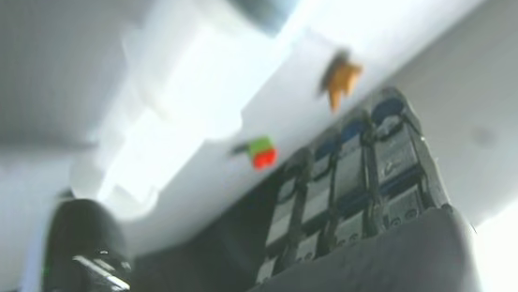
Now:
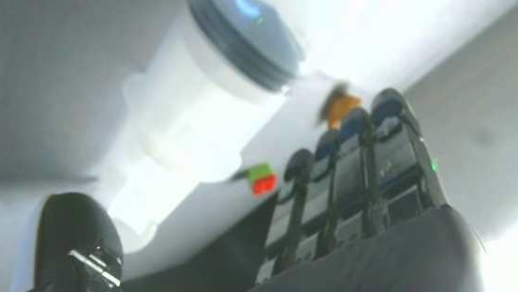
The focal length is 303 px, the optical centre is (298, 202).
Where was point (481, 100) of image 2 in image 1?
[484, 73]
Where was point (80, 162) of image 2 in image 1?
[79, 127]
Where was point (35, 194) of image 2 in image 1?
[34, 161]
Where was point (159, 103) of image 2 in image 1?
[158, 51]
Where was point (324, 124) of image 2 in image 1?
[325, 95]
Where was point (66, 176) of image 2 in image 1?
[66, 141]
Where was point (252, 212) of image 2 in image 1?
[253, 191]
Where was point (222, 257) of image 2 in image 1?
[224, 237]
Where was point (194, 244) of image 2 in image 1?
[195, 223]
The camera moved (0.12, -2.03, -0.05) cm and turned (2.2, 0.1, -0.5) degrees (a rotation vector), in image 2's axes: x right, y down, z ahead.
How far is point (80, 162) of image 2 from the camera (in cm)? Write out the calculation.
Match in image 1: (79, 127)
Lens distortion: small
Without the rotation = (79, 127) rotated by (-2.2, -0.1, 0.5) degrees = (81, 137)
Parallax in y = 137 − 162 = -25 px
Pixels from centre = 137 − 202 = -65 px
Depth = (focal length × move down − pixels from centre × move ahead) ÷ parallax = (303 × (-2.03) − (-65) × (-0.05)) ÷ (-25) = (-615.09 − 3.25) ÷ (-25) = -618.34 ÷ (-25) = 24.7 cm
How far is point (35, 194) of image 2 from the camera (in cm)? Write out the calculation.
Match in image 1: (34, 161)
Lens distortion: small
Without the rotation = (34, 161) rotated by (-2.2, -0.1, 0.5) degrees = (35, 170)
Parallax in y = 170 − 194 = -24 px
Pixels from centre = 170 − 202 = -32 px
Depth = (focal length × move down − pixels from centre × move ahead) ÷ parallax = (303 × (-2.03) − (-32) × (-0.05)) ÷ (-24) = (-615.09 − 1.6) ÷ (-24) = -616.69 ÷ (-24) = 25.7 cm
